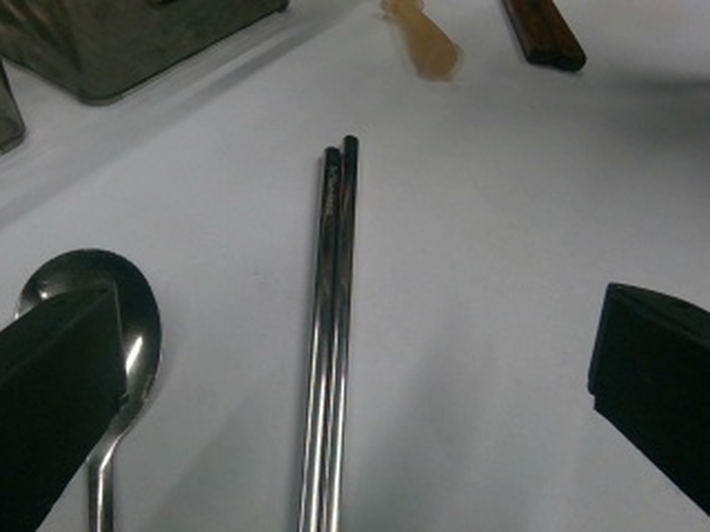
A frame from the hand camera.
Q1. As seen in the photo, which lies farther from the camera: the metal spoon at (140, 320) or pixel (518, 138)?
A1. pixel (518, 138)

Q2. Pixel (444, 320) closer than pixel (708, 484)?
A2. no

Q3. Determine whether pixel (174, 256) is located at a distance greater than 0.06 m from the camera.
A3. yes

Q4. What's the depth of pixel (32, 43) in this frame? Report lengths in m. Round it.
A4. 0.19

